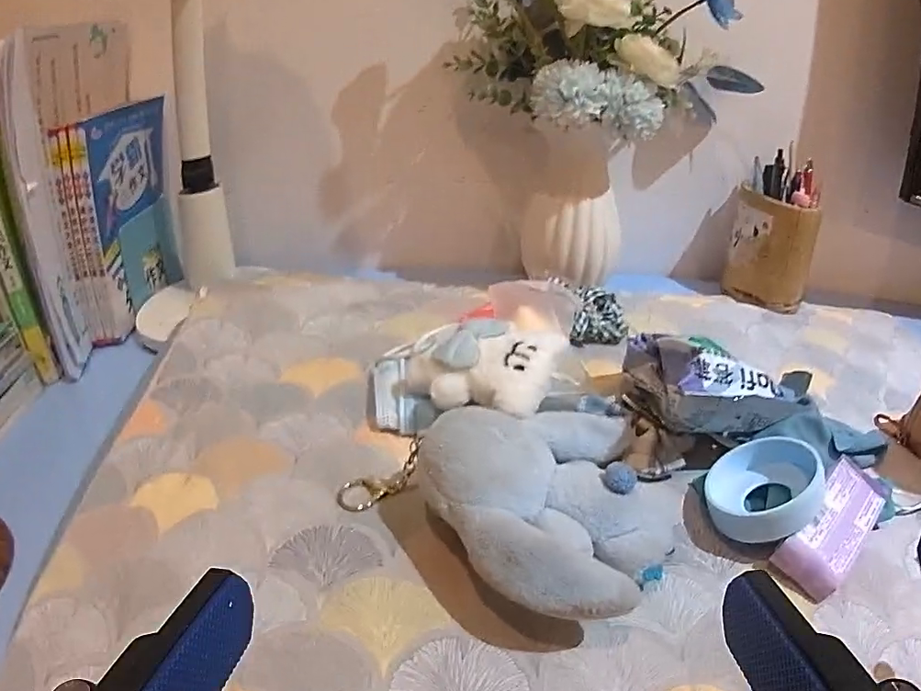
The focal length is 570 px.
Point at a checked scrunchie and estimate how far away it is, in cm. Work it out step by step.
Pixel: (597, 317)
Opposite edges: (599, 288), (599, 345)
Size in pixels = 345 - 288 = 57 px
Real size: about 4.4 cm
Distance = focal length * real size / size in pixels = 570 * 4.4 / 57 = 44.0 cm
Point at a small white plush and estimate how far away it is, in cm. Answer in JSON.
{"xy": [500, 368], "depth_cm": 31.8}
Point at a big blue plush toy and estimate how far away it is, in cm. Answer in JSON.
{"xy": [528, 505], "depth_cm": 24.4}
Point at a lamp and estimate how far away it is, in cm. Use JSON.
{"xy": [197, 73], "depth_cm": 37.7}
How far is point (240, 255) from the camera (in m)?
0.543
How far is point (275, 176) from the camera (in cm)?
49.9
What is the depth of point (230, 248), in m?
0.490
